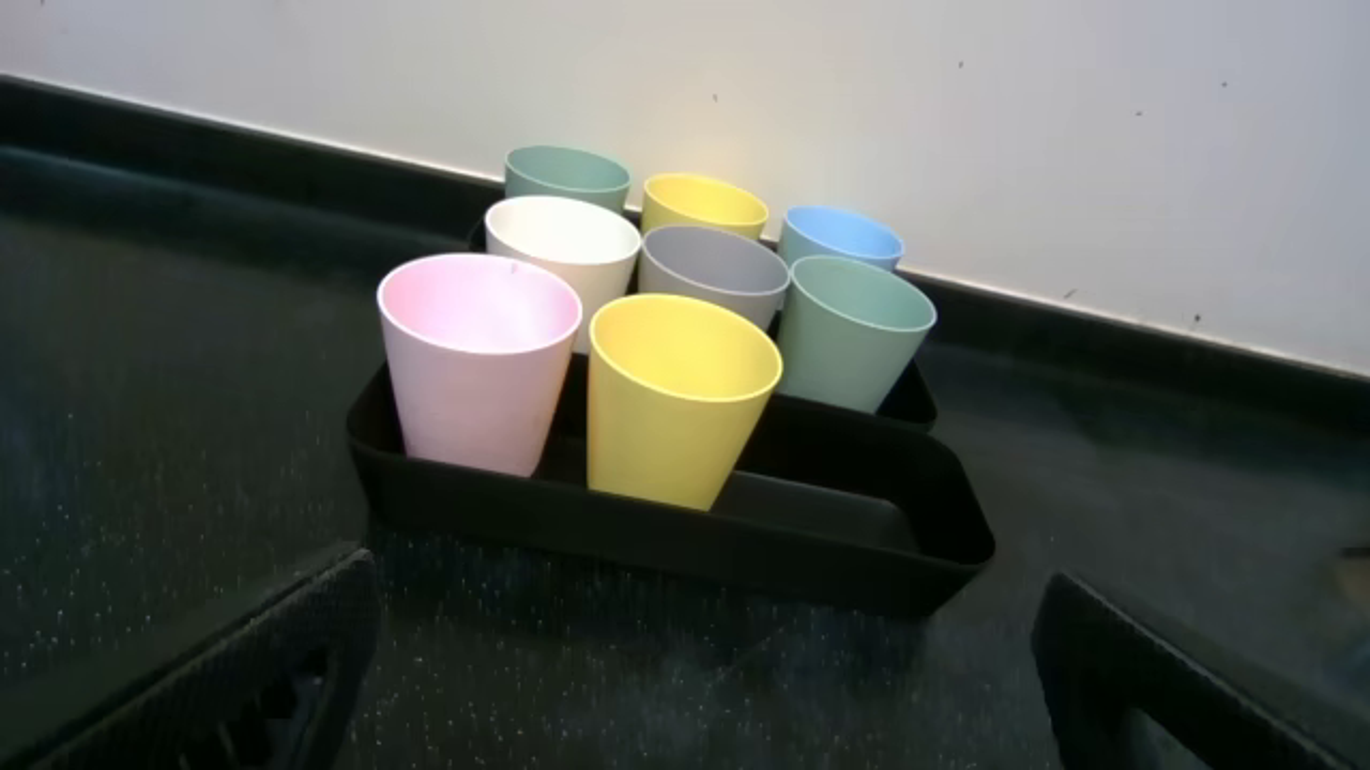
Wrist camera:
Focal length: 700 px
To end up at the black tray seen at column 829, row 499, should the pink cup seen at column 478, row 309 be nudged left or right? right
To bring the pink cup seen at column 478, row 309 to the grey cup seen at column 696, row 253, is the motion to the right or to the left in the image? right
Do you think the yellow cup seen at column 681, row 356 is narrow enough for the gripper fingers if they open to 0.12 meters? Yes.
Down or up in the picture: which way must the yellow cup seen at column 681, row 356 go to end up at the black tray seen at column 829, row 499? down
